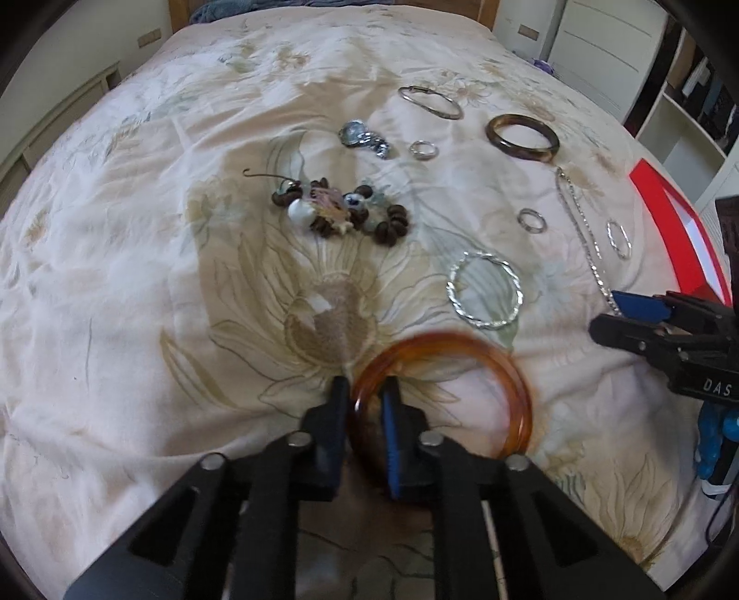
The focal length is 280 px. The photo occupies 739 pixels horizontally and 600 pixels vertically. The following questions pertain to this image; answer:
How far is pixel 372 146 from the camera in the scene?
0.181 meters

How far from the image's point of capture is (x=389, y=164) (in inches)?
6.70

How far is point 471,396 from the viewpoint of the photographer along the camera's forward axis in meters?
0.108

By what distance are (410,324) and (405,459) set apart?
61 millimetres

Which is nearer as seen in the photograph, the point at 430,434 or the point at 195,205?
the point at 430,434

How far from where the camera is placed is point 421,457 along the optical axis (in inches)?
2.88

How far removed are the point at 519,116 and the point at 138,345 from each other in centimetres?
35.5

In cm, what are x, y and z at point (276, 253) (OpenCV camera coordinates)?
(-4.0, -2.6, 12.1)

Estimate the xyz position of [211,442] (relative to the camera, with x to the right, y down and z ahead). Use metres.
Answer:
(-0.051, 0.043, 0.076)

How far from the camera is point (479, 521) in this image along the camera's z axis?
0.150ft

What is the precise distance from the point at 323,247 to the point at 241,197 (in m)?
0.047

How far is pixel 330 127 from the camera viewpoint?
177mm

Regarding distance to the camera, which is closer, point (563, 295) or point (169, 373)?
point (169, 373)

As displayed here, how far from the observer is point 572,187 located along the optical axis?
0.184 meters

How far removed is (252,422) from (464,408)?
82 mm

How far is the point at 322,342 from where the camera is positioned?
11.3cm

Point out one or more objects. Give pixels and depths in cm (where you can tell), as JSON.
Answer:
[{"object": "metal charm", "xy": [363, 136], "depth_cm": 18.4}, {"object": "brown bangle", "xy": [522, 138]}, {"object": "thin silver bangle", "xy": [429, 101]}, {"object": "floral bedspread", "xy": [138, 276], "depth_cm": 8.8}, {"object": "red box", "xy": [674, 240]}, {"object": "amber bangle", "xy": [492, 365]}]

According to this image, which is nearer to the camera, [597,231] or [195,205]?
[195,205]
